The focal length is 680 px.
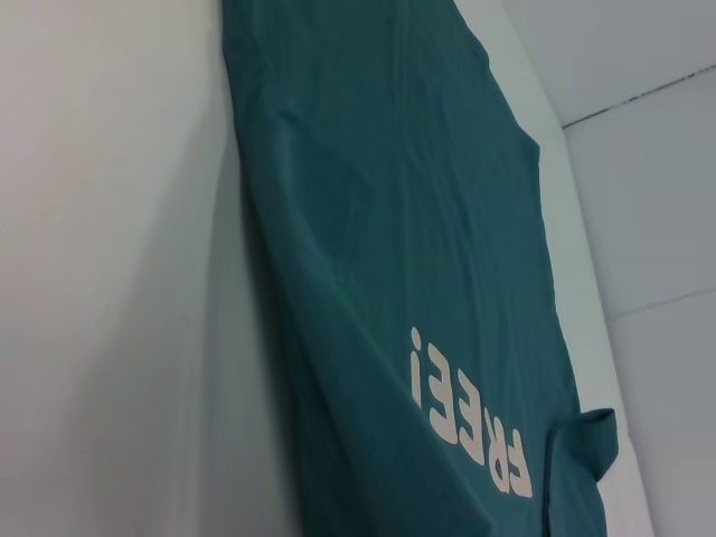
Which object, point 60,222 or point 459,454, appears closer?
point 60,222

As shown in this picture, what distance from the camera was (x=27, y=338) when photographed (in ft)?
0.57

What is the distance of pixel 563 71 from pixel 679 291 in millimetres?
405

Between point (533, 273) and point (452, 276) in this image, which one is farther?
point (533, 273)

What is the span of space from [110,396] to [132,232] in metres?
0.05

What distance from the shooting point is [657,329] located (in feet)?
3.23

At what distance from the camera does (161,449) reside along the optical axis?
20.1 cm

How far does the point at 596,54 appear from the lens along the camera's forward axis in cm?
110.3

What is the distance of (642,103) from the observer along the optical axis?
1.16 meters

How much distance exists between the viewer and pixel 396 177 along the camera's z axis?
0.43m

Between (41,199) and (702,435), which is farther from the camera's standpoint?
(702,435)

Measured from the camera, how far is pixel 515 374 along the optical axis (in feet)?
1.73

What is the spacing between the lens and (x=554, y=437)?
0.56 m

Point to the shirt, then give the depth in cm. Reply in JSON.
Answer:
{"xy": [379, 225], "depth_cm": 38.1}

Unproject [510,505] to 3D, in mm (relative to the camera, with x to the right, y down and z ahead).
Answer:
(101, 147, 434)

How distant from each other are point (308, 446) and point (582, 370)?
22.96 inches

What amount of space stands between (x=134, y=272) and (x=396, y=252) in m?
0.20

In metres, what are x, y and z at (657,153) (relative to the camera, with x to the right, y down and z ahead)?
(0.493, -0.192, 1.107)
